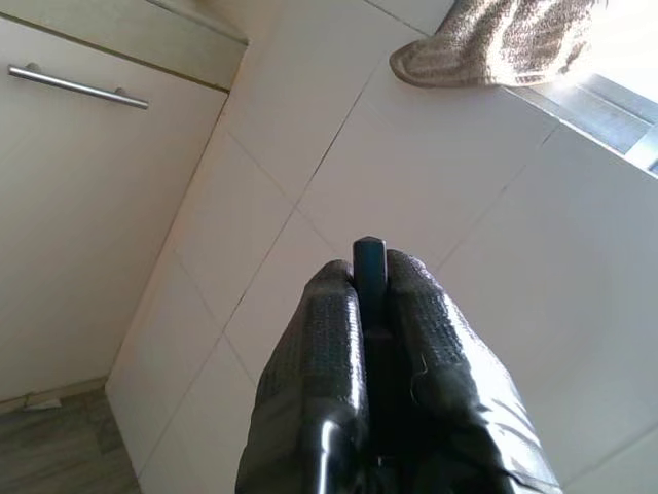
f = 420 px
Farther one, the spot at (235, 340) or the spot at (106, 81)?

the spot at (235, 340)

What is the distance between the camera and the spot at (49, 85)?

18.8 inches

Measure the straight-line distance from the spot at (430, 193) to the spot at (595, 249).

5.7 inches

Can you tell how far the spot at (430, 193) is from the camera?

15.8 inches

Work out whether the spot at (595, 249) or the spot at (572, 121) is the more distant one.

the spot at (572, 121)

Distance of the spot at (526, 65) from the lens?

14.2 inches

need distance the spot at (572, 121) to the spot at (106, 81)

20.4 inches

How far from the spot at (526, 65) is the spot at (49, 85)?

19.9 inches

